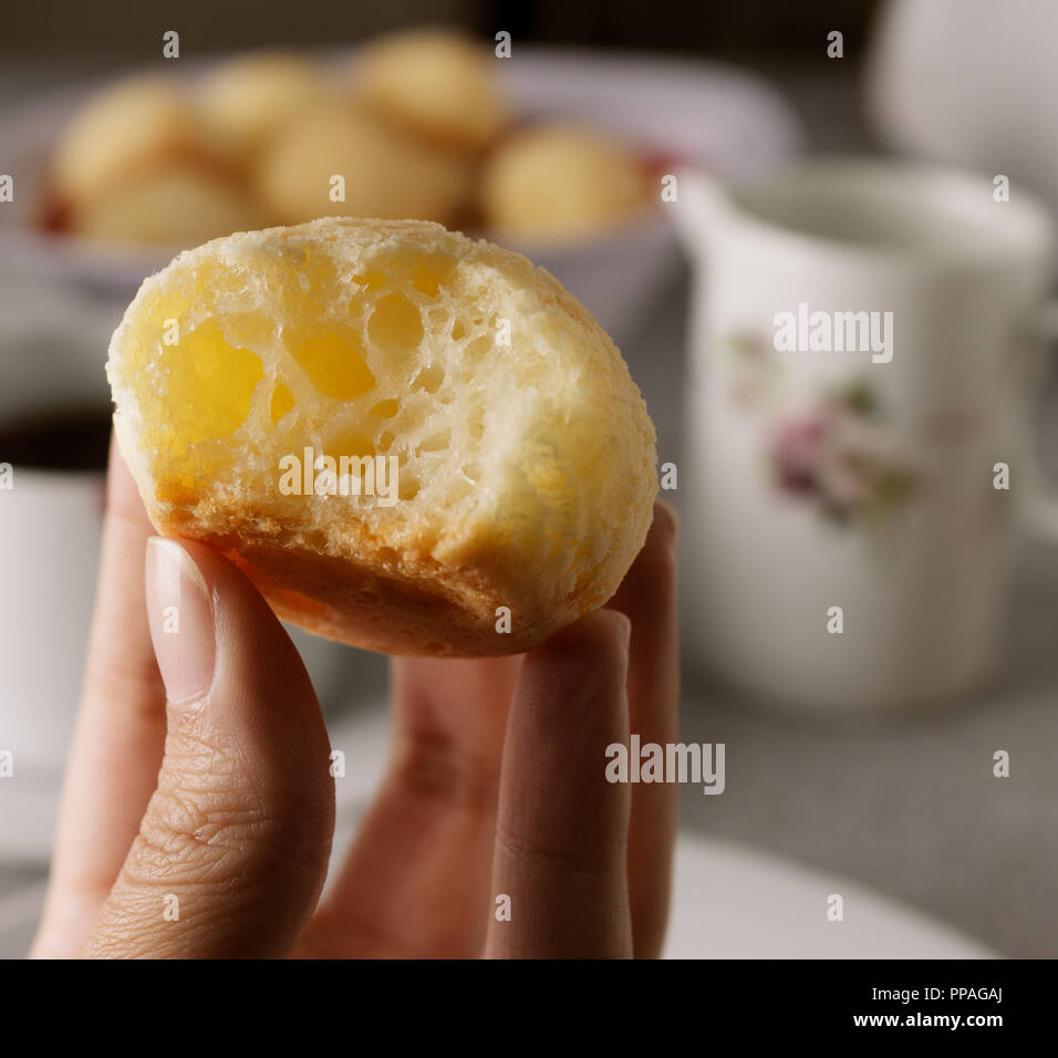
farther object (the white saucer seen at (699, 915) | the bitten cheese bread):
the white saucer
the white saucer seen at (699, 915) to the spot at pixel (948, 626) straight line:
0.094 meters
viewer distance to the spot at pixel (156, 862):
0.232 meters
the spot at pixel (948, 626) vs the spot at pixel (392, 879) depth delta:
0.066 meters
